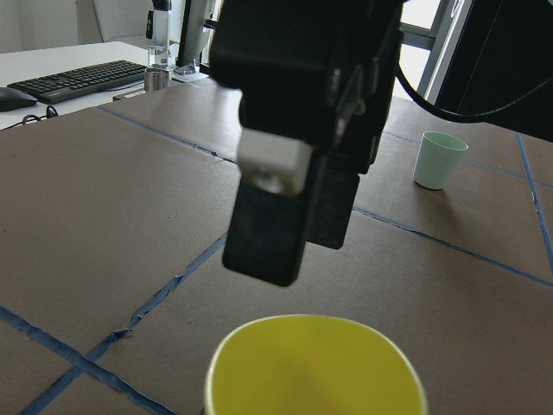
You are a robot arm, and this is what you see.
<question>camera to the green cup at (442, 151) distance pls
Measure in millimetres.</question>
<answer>Its depth is about 663 millimetres.</answer>
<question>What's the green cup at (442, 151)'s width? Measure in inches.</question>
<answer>2.6 inches, roughly.</answer>
